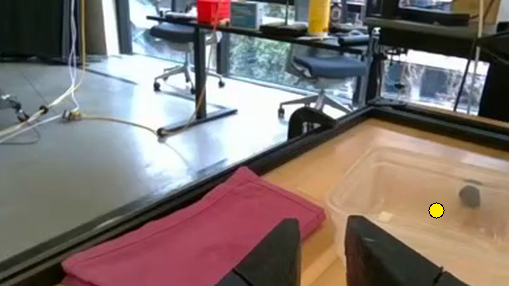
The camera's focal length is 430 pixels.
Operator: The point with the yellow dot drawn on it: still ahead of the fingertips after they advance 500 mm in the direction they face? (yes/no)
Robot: No.
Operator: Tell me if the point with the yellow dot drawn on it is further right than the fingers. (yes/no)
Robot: Yes.
